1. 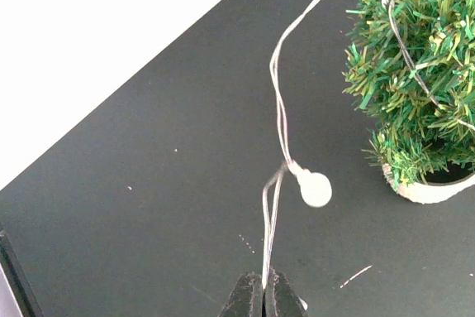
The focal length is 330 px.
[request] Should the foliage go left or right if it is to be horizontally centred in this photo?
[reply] left
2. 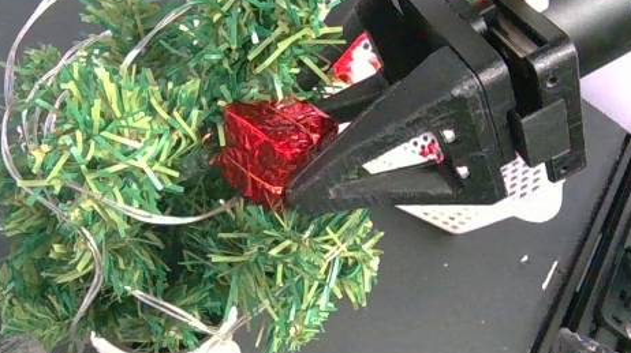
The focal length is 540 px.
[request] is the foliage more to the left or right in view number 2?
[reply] left
